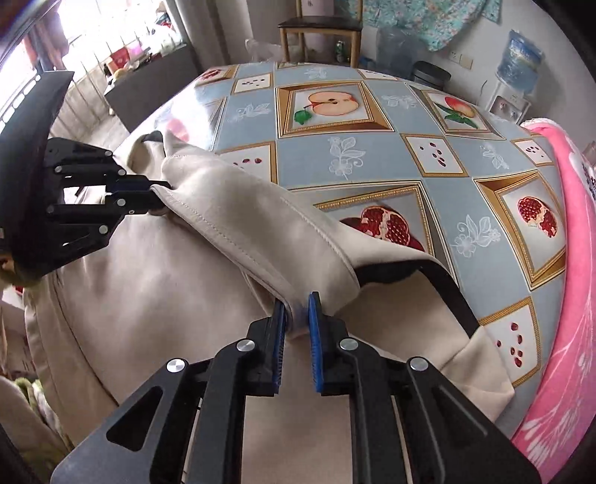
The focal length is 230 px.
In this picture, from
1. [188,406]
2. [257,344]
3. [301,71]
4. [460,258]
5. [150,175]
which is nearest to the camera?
[188,406]

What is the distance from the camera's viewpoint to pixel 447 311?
0.129 meters

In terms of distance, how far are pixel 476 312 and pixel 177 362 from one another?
7.48 inches

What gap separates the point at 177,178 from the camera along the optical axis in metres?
0.170

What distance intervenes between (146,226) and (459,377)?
27.2cm

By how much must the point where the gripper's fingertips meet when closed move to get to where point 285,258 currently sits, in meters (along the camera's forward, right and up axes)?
(0.007, -0.007, 0.029)

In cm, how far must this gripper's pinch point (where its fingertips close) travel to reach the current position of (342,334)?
4.8

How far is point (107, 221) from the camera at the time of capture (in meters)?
0.124

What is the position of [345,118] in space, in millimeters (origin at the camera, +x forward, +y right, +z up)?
(238, 59, 151)

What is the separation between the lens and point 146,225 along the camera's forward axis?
0.174m

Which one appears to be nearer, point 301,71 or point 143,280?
point 143,280

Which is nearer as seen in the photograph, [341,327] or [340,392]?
[340,392]

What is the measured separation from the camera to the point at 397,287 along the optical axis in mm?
142

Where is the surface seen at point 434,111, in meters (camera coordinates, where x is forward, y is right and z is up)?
(0.241, 0.198, 0.192)

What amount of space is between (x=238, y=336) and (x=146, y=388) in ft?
0.266

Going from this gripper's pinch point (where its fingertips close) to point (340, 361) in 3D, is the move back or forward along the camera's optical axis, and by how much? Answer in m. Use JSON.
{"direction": "back", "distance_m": 0.058}

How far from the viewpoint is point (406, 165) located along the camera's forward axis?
202 millimetres

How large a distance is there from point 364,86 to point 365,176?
0.189 m

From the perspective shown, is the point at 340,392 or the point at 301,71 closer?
the point at 340,392

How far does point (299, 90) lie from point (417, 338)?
1.081ft

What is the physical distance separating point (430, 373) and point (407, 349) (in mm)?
75

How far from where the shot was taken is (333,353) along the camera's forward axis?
7.4 cm

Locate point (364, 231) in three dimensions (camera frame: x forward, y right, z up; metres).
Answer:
(0.176, 0.055, 0.012)

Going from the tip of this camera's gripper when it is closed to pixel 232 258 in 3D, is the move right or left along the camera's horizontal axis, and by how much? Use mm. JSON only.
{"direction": "left", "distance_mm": 36}

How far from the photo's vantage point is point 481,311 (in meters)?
0.128

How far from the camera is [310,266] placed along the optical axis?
13.4cm

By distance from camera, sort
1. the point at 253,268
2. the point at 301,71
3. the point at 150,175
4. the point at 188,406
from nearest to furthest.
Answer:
the point at 188,406
the point at 253,268
the point at 150,175
the point at 301,71
